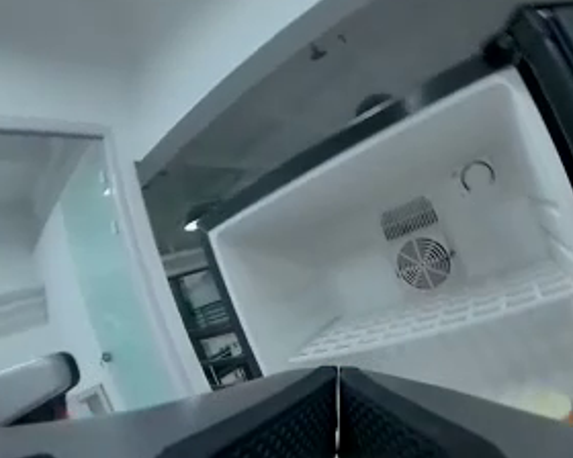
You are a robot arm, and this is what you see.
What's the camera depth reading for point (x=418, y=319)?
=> 33.9 centimetres from the camera.
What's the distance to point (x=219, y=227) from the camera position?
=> It's roughly 38.4 centimetres from the lens.
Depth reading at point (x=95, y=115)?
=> The depth is 187.5 centimetres.
